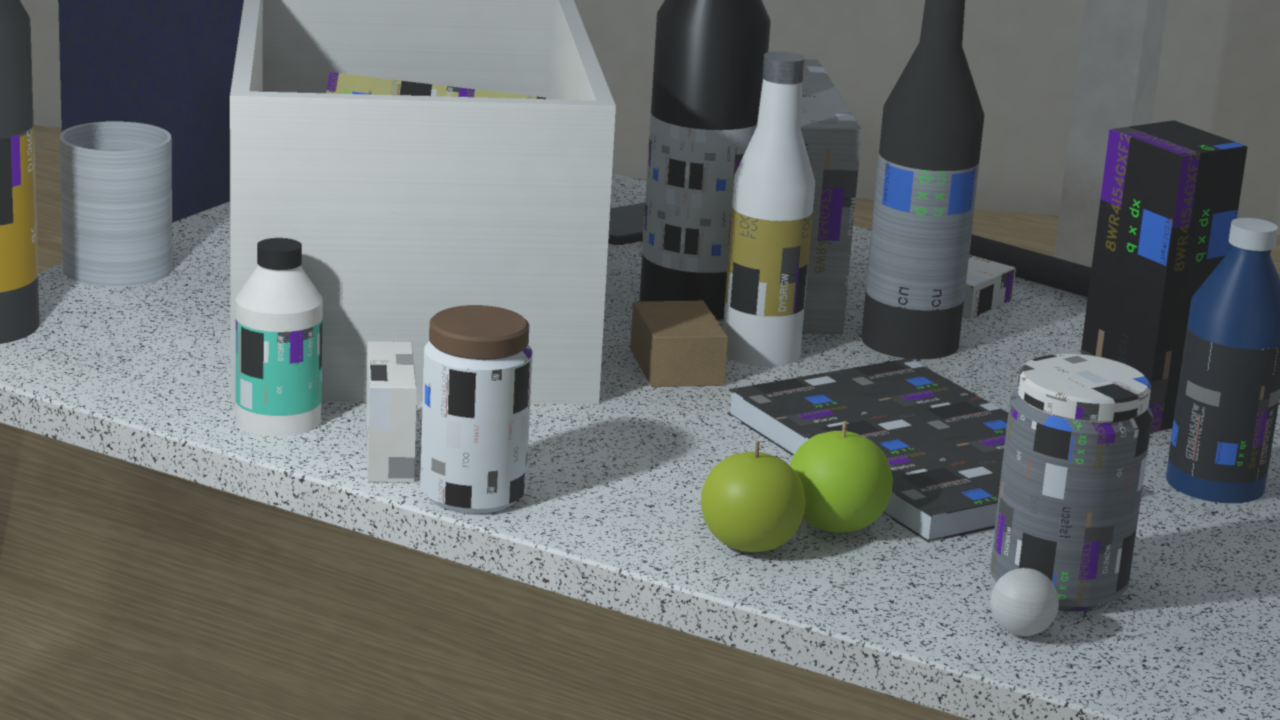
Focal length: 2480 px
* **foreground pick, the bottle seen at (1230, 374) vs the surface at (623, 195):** bottle seen at (1230, 374)
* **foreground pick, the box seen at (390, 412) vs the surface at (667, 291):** box seen at (390, 412)
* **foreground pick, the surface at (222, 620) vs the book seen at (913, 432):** book seen at (913, 432)
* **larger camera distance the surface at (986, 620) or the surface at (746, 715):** surface at (746, 715)
